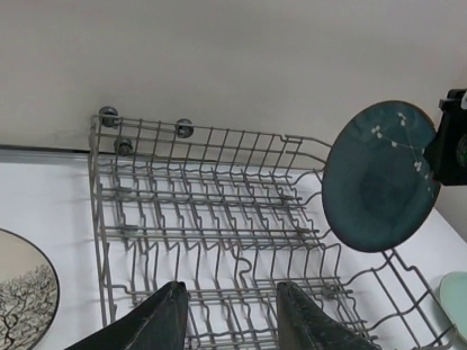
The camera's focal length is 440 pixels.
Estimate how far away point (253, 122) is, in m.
0.811
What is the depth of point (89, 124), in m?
0.697
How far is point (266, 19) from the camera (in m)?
0.683
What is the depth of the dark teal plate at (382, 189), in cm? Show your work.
Physical size ≈ 19.6 cm
Opposite edges: (373, 104), (385, 249)
Size in pixels = √((385 − 373)² + (249 − 104)²) = 145 px
Depth = focal length × physical size / size in pixels = 440 × 19.6 / 145 = 59.5 cm
